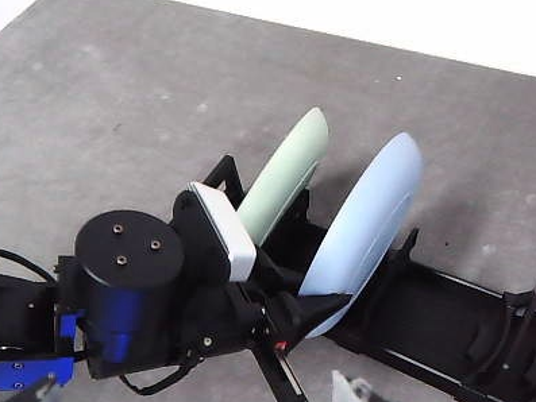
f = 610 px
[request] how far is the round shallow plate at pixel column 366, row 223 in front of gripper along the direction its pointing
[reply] It's 278 mm.
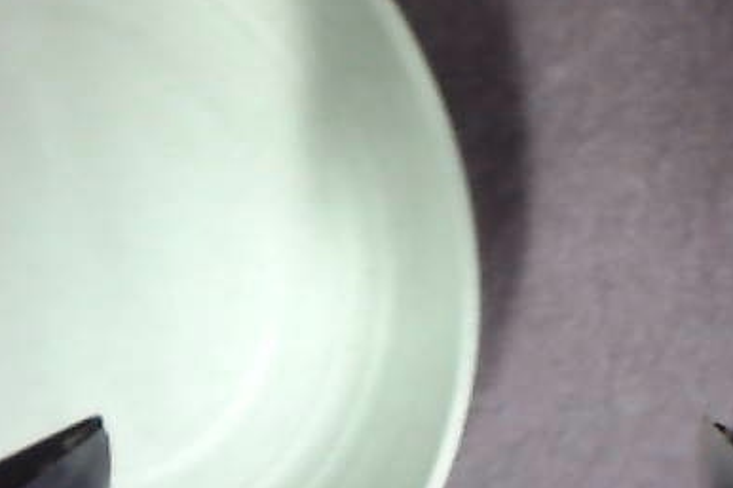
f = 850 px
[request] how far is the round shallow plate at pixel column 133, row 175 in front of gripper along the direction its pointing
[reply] It's 72 mm.
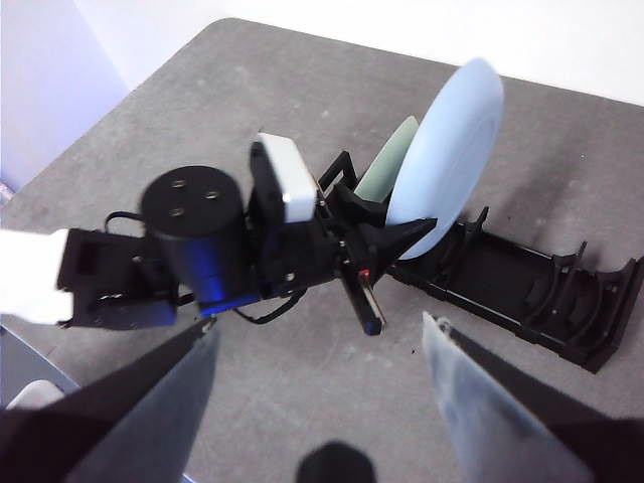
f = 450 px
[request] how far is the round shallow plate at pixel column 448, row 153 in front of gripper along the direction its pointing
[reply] It's 243 mm.
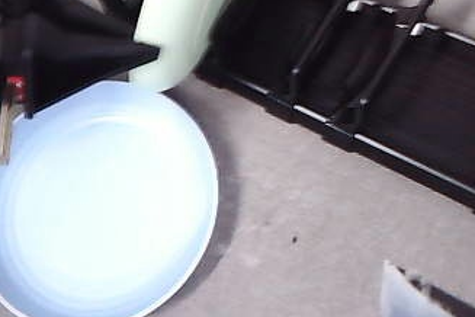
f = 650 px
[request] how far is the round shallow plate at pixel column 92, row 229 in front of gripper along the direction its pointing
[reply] It's 347 mm.
